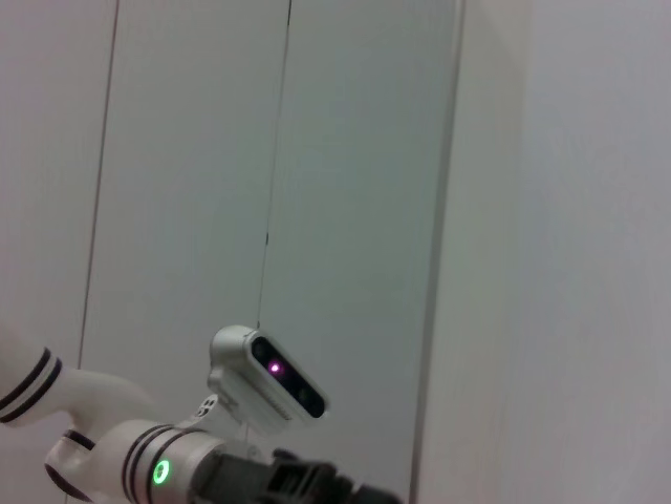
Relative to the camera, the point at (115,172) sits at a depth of 4.5 ft.
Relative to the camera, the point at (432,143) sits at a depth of 4.5 ft.
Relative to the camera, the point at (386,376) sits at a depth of 4.5 ft.
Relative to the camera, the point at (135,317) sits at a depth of 4.5 ft.
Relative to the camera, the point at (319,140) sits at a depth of 4.5 ft.
